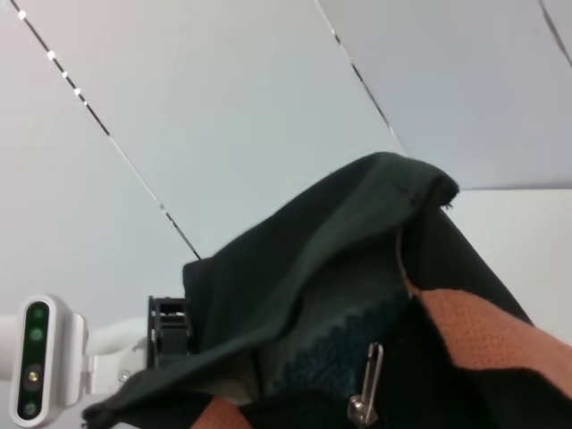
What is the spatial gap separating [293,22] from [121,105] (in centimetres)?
31.2

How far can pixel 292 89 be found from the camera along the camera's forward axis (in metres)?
0.906

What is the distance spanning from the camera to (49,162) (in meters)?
0.802

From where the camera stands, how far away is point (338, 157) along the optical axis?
0.933m

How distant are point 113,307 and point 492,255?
21.70 inches

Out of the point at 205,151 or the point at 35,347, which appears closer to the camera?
the point at 35,347

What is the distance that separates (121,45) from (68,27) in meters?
0.077

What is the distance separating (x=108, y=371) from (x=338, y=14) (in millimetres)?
749

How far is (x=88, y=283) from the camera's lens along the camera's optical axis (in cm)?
82.2

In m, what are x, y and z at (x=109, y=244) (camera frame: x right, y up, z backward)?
(-0.278, -0.044, -0.829)

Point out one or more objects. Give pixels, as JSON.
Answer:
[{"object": "orange-brown handle", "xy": [486, 336]}]

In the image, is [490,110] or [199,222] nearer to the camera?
[490,110]

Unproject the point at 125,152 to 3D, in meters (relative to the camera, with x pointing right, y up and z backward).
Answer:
(-0.255, 0.097, -0.832)

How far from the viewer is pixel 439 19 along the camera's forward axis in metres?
0.703

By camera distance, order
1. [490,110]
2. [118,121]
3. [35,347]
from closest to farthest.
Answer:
[35,347]
[490,110]
[118,121]

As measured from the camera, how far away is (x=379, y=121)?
95.3cm

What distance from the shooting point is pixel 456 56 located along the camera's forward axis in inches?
28.29

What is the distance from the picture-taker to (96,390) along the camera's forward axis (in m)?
0.284
